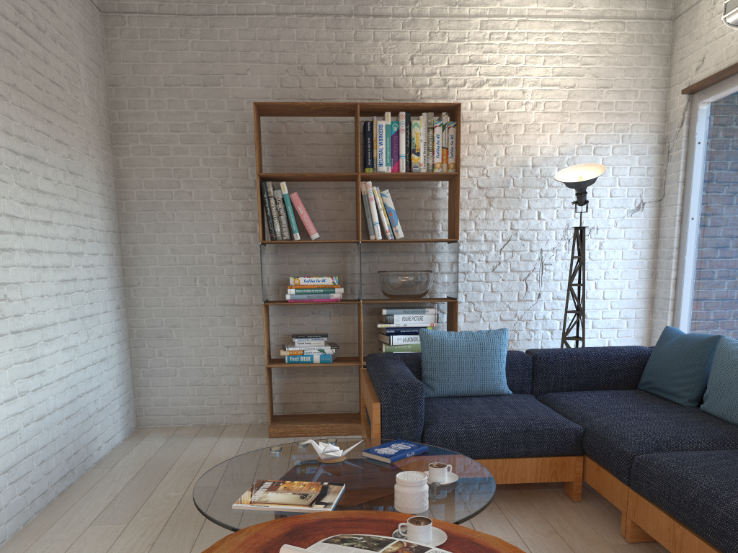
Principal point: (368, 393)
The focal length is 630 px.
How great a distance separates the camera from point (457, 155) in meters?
4.13

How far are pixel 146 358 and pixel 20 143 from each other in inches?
73.7

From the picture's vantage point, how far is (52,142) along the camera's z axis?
3.33 metres

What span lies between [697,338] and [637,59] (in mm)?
2332

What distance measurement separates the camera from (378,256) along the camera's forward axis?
458 centimetres

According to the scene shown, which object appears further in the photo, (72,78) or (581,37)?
(581,37)

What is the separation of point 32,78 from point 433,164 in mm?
2339

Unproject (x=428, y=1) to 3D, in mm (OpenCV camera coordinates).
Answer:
(403, -2665, 4262)

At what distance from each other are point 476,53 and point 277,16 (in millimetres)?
1375

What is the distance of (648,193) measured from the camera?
182 inches

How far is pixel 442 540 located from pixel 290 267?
3.26 metres

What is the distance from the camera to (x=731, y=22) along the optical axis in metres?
3.58

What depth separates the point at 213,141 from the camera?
4346mm

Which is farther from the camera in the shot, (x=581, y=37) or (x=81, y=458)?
(x=581, y=37)

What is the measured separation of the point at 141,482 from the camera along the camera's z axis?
3.49m

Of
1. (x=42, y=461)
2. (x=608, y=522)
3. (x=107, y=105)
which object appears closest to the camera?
(x=608, y=522)

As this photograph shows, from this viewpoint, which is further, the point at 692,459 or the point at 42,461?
the point at 42,461

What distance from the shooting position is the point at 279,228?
4.19m

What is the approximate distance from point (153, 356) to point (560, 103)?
344 cm

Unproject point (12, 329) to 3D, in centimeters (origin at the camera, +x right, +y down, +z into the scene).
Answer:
(-162, -29, 286)

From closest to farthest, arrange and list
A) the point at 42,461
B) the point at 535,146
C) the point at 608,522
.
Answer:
1. the point at 608,522
2. the point at 42,461
3. the point at 535,146

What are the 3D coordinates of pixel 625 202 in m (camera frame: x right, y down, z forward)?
(1.89, -1.41, 4.62)

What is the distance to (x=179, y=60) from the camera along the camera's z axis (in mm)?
4232
